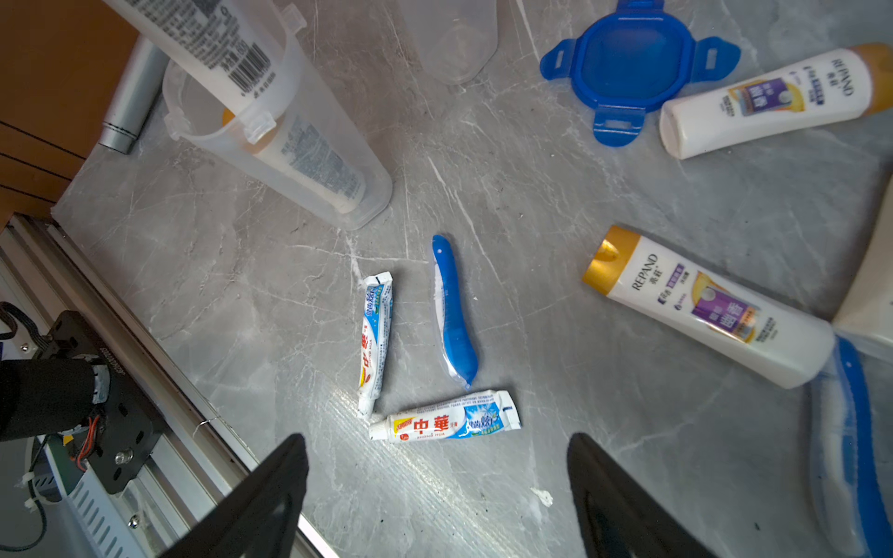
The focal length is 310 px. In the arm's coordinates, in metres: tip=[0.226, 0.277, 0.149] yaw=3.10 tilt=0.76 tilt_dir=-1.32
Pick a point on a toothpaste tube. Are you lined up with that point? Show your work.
Toothpaste tube: pixel (482, 413)
Spot straight below the gripper: (488, 401)
Offset right in the picture ≈ -0.005 m
Offset up in the picture ≈ -0.008 m
Picture right, in the arm's axes = (cos(yaw), sin(yaw)) = (cos(3.10), sin(3.10)) = (-0.999, 0.042)
Picture up, in the arm's axes = (-sin(yaw), cos(yaw)) = (-0.042, -0.999)
Move = offset right × picture right + offset up × picture up = -0.005 × (-0.999, 0.042) + (-0.008) × (-0.042, -0.999) = (0.005, 0.008) m
New position = tip + move = (0.226, 0.277) + (0.005, 0.008) = (0.231, 0.285) m
Distance to move = √(0.005² + 0.008²) = 0.009 m
Lined up (within 0.02 m)? 0.009 < 0.02, so yes
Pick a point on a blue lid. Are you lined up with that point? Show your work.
Blue lid: pixel (634, 59)
Spot straight below the gripper: (488, 401)
Offset right in the picture ≈ 0.121 m
Offset up in the picture ≈ 0.236 m
Picture right, in the arm's axes = (cos(yaw), sin(yaw)) = (cos(3.10), sin(3.10)) = (-0.999, 0.042)
Picture up, in the arm's axes = (-sin(yaw), cos(yaw)) = (-0.042, -0.999)
Move = offset right × picture right + offset up × picture up = 0.121 × (-0.999, 0.042) + 0.236 × (-0.042, -0.999) = (-0.131, -0.231) m
New position = tip + move = (0.226, 0.277) + (-0.131, -0.231) = (0.095, 0.046) m
Distance to move = √((-0.131)² + (-0.231)²) = 0.266 m
Lined up (within 0.02 m)? 0.266 ≥ 0.02, so no
